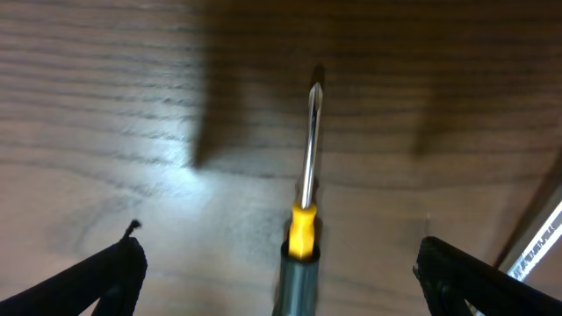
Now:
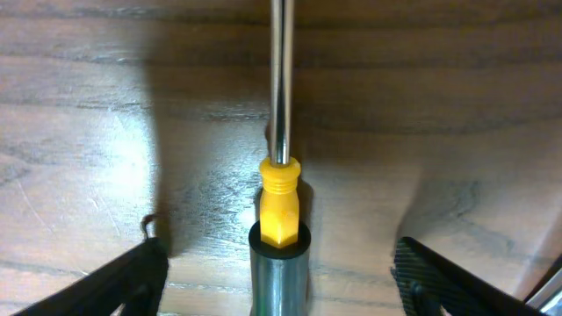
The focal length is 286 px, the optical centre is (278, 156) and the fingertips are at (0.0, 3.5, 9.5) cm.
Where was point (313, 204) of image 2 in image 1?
[323, 235]
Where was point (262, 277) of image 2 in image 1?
[287, 278]
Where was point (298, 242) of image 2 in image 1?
[312, 256]
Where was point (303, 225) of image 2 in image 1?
[316, 245]
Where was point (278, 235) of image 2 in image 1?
[300, 250]
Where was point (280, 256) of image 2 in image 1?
[301, 264]
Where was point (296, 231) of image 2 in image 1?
[312, 248]
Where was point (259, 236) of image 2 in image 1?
[287, 250]
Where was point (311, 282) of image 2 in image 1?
[318, 288]
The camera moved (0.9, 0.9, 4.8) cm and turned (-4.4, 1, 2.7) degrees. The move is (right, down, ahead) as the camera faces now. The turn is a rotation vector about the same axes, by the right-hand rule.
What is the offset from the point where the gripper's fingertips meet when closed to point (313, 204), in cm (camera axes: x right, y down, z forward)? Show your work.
Match in image 1: (323, 235)
Lens distortion: small
Without the rotation = (323, 235) rotated by (4.4, -1, -2.7) degrees = (320, 210)
Parallax in x = 320 - 313 = 7 px, too small to triangulate
Depth ≈ 8.9 cm
Right of the camera = (x - centre x) × depth / focal length = (313 - 278) × 8.9 / 286 = 1.1 cm
Down from the camera = (y - centre y) × depth / focal length = (204 - 156) × 8.9 / 286 = 1.5 cm
From the fingertips = (right, down, depth) - fingertips = (1.1, 1.5, 8.9) - (0.0, 3.5, 9.5) = (1.1, -2.0, -0.6) cm
If I closed now, would that point be between the fingertips? no
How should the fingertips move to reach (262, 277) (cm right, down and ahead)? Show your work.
Match in image 1: (287, 278)
Lens distortion: small
Without the rotation = (287, 278) rotated by (4.4, -1, -2.7) degrees = (287, 252)
Parallax in x = 287 - 262 = 25 px
Pixels from centre = 287 - 278 = 9 px
Depth = (focal length × move right - pixels from centre × move ahead) / parallax = (286 × 0.9 - 9 × 4.8) / 25 = (257.4 - 43.2) / 25 = 214.2 / 25 = 8.6 cm
Right of the camera = (x - centre x) × depth / focal length = (262 - 278) × 8.6 / 286 = -0.5 cm
Down from the camera = (y - centre y) × depth / focal length = (277 - 156) × 8.6 / 286 = 3.6 cm
From the fingertips = (right, down, depth) - fingertips = (-0.5, 3.6, 8.6) - (0.0, 3.5, 9.5) = (-0.5, 0.1, -0.9) cm
If I closed now, would that point be between the fingertips? yes
